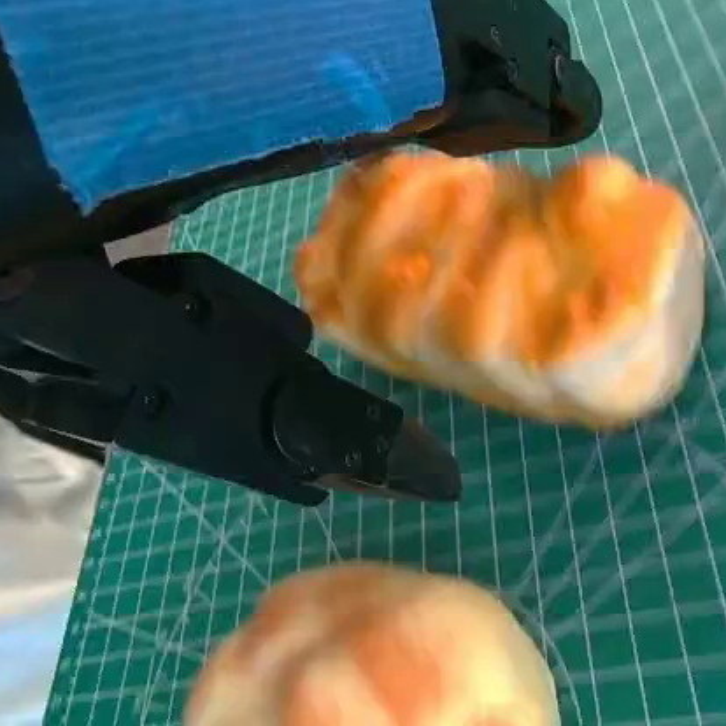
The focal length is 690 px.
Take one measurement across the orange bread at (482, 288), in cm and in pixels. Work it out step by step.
Physical size ≈ 10.0 cm
Opposite edges: (298, 285), (703, 293)
Apparent size = sqrt((703 - 298)^2 + (293 - 285)^2) = 405 px
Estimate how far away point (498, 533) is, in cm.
16.3
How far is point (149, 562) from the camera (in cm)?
20.8
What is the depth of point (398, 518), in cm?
17.8
